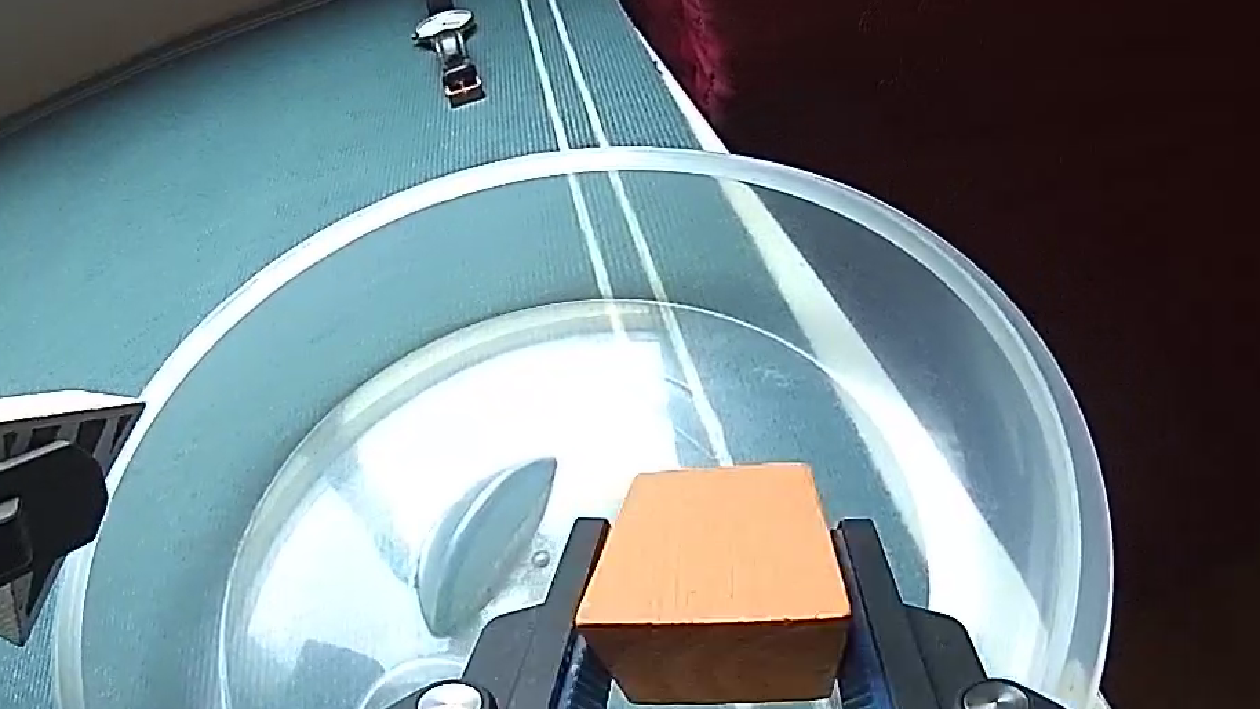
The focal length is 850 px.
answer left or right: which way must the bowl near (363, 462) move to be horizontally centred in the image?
right

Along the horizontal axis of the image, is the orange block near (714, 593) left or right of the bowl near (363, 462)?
right

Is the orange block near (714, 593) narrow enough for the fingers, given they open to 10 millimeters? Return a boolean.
false

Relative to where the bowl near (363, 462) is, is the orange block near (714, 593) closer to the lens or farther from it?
closer

